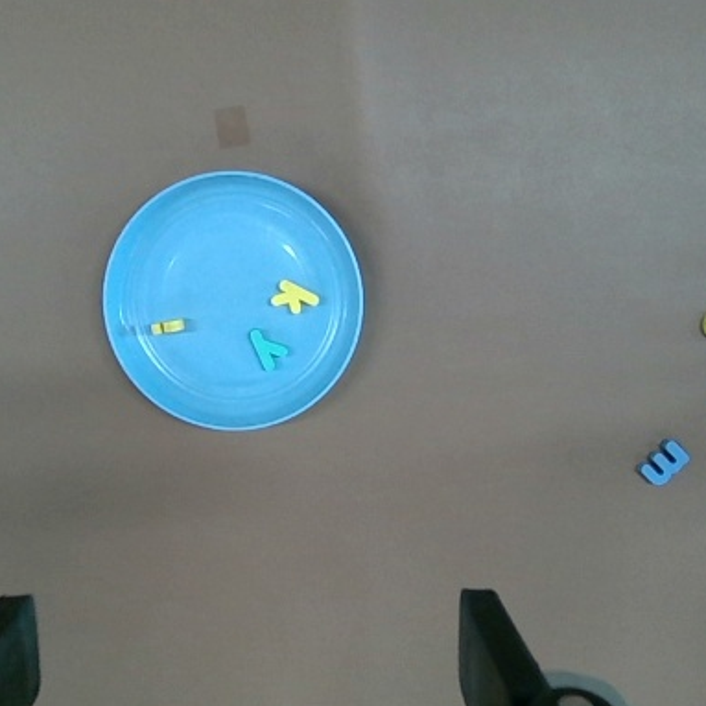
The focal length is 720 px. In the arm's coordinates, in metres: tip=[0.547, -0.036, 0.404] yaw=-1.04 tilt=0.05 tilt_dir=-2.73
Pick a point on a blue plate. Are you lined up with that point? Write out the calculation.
Blue plate: pixel (223, 354)
Going straight down, the gripper lands at: (287, 344)
Gap right in the picture ≈ -0.050 m
Gap up in the picture ≈ -0.008 m
Picture right, in the arm's axes = (cos(yaw), sin(yaw)) = (cos(-1.04), sin(-1.04)) = (0.506, -0.862)
Picture up, in the arm's axes = (-sin(yaw), cos(yaw)) = (0.862, 0.506)
Move = gap right * picture right + gap up * picture up = -0.050 * (0.506, -0.862) + (-0.008) * (0.862, 0.506) = (-0.032, 0.039) m
New position = tip + move = (0.547, -0.036) + (-0.032, 0.039) = (0.515, 0.003) m
Distance to move = sqrt((-0.032)^2 + 0.039^2) = 0.050 m
Lined up (within 0.02 m)? 0.050 >= 0.02, so no
